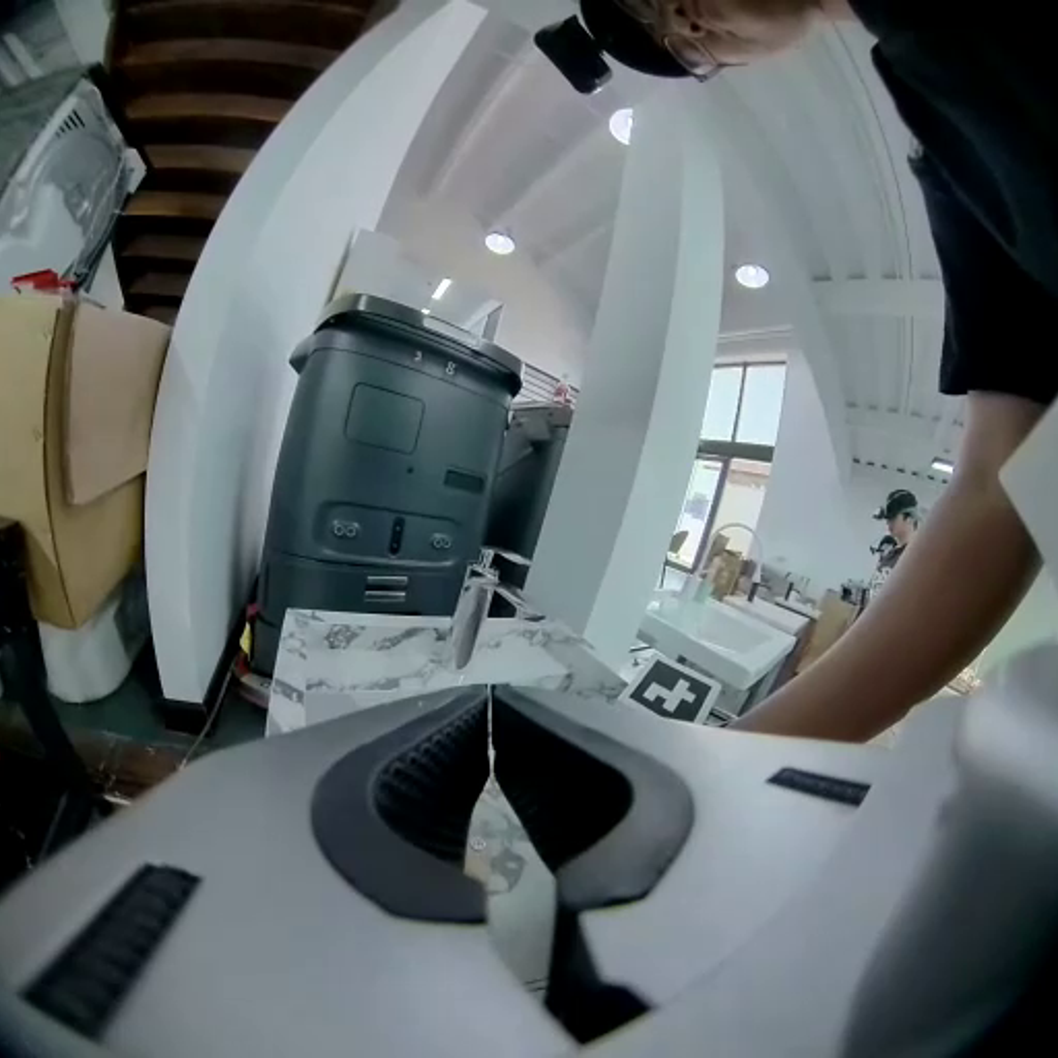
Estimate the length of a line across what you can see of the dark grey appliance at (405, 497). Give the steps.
Real span ≈ 50.9 cm
Endpoints: (276, 478), (489, 510)
Span in the image = √((489 − 276)² + (510 − 478)²) = 215 px
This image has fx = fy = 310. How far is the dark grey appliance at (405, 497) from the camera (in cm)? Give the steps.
Depth = focal length × real span / span in the image = 310 × 50.9 / 215 = 73.4 cm
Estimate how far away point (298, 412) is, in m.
0.583
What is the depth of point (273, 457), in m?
1.067
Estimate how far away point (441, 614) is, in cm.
82.0
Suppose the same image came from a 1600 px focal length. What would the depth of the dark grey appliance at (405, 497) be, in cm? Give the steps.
Depth = focal length × real span / span in the image = 1600 × 50.9 / 215 = 378.8 cm
